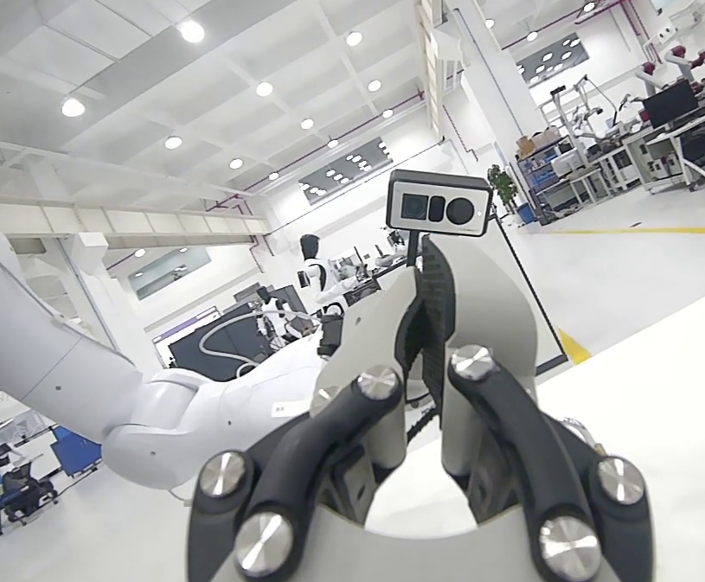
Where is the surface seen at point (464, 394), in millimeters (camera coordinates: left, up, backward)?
(-27, -25, -98)

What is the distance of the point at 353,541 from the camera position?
0.075 m

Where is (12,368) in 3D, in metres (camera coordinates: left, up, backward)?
(0.347, -0.079, -0.447)

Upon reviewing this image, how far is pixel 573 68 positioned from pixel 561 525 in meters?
7.728

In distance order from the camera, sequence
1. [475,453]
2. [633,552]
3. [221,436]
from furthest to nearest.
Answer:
[221,436]
[475,453]
[633,552]

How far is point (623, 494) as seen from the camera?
75mm

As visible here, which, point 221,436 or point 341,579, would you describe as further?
point 221,436

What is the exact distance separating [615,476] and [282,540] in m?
0.065

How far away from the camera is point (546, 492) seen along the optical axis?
0.072 m

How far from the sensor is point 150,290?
23.146 feet

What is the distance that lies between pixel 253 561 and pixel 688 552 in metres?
0.333

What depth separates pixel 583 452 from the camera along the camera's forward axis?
85 mm

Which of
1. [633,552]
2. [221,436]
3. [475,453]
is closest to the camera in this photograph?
[633,552]

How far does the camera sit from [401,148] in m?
6.808

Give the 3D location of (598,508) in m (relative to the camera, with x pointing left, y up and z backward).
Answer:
(-0.047, -0.042, -0.075)

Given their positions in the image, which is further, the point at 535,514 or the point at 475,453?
the point at 475,453

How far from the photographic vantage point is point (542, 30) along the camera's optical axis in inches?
238.02

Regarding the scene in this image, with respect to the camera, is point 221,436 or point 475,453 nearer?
point 475,453

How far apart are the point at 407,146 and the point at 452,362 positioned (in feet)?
23.625

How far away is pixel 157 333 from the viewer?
694.0 centimetres

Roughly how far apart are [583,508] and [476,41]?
599.5cm

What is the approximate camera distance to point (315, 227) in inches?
276.43

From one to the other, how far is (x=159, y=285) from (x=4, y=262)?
716.8cm
